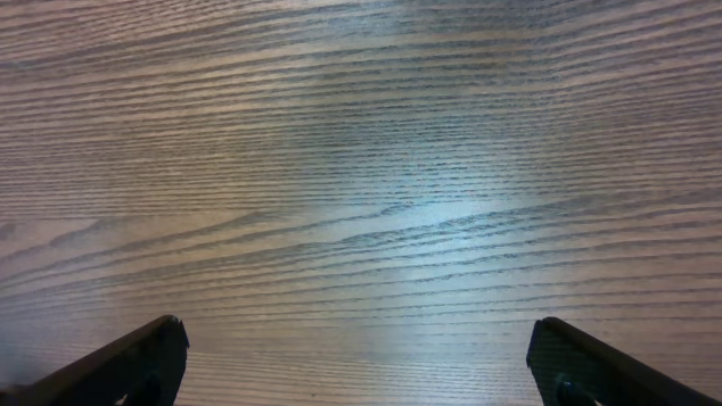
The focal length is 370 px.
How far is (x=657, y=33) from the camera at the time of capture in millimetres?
127

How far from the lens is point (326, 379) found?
0.264m

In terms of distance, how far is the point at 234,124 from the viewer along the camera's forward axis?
0.173m

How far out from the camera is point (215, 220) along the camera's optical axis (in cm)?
20.5

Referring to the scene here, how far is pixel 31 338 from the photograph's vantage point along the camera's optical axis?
1.012ft

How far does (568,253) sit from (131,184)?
0.231 m

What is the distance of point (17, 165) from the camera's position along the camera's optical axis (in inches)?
8.23

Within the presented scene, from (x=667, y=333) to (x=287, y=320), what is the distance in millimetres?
212

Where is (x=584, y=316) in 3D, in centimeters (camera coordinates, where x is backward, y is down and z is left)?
(-19.6, 6.0, -11.9)

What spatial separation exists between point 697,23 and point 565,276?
0.379 ft

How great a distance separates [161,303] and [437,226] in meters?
0.197

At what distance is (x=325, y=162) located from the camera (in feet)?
0.572

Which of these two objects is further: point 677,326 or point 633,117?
point 677,326

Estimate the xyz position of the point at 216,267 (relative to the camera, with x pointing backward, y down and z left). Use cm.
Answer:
(-22.4, 4.0, 8.8)

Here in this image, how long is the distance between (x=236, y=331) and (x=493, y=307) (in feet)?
0.557

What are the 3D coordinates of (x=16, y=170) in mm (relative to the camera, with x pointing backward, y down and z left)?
(-211, -19, 201)

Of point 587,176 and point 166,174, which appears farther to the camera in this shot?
point 166,174

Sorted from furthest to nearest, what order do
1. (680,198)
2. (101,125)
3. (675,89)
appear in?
(101,125)
(680,198)
(675,89)

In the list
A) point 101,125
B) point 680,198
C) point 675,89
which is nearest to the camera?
point 675,89

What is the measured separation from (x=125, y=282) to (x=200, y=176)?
11.6 cm

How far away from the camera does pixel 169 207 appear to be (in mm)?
206

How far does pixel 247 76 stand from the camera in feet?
0.523

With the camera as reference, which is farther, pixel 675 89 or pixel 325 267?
pixel 325 267
